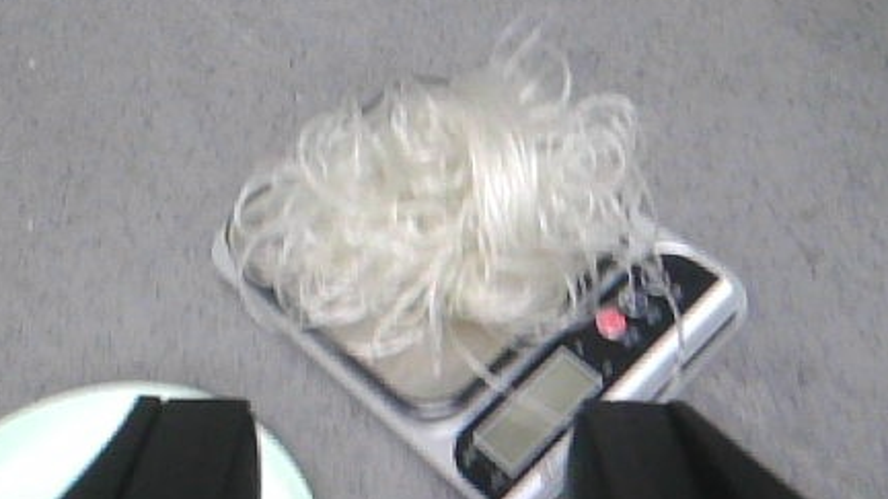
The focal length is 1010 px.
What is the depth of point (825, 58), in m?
0.520
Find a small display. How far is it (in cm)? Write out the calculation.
Pixel: (525, 424)
Edge pixels: (490, 458), (584, 363)
Size in the image = sqrt((584 - 490)^2 + (458 - 363)^2) = 134 px
Physical size ≈ 5.5 cm
Depth = focal length * physical size / size in the image = 1010 * 5.5 / 134 = 41.5 cm
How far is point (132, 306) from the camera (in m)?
0.474
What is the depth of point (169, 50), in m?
0.578
